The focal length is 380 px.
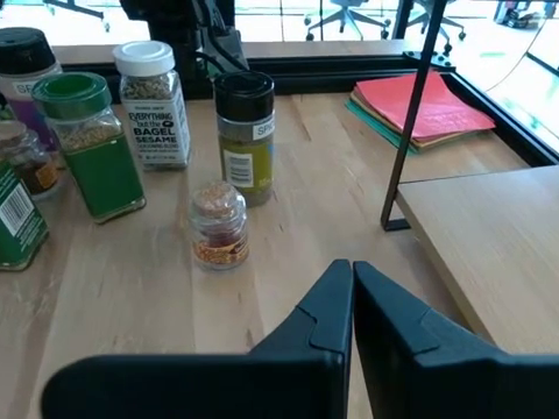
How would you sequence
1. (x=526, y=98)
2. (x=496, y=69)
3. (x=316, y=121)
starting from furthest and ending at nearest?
(x=496, y=69), (x=526, y=98), (x=316, y=121)

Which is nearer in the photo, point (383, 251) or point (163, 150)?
point (383, 251)

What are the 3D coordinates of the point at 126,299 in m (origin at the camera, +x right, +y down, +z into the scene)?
(-0.103, 0.061, 0.267)

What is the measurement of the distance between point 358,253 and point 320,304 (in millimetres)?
228

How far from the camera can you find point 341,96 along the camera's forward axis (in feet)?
1.62

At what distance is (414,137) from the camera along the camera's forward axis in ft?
1.30

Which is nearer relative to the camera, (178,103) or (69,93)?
(69,93)

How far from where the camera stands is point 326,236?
0.31 meters

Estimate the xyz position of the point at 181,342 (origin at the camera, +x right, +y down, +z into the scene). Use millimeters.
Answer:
(-61, 84, 243)

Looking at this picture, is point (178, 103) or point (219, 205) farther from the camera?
point (178, 103)

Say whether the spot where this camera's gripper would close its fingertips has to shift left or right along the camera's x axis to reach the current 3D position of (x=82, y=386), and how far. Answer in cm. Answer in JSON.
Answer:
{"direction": "left", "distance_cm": 4.0}

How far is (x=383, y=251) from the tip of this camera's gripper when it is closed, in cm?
20.1

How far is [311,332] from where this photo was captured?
64 millimetres

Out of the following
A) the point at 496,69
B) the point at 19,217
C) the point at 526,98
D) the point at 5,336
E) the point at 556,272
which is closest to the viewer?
the point at 556,272

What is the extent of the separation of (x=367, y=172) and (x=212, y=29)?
10.89 inches

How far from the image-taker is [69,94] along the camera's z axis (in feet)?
0.86

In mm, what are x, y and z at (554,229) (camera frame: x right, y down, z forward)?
(200, 15, 253)

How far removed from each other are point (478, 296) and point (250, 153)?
0.19 meters

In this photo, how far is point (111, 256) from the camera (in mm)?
294

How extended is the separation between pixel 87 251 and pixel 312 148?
0.23 m

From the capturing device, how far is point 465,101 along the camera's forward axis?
47.5 cm

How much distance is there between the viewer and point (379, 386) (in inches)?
2.92

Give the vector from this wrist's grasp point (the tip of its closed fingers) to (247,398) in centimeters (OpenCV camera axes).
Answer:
(-2.4, -0.1, -7.2)

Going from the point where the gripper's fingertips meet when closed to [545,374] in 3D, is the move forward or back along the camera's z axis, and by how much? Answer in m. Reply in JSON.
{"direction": "back", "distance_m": 0.075}

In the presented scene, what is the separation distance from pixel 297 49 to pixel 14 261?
0.49 meters

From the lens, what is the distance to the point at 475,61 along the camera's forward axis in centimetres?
269.6

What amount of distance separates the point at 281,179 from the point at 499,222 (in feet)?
0.63
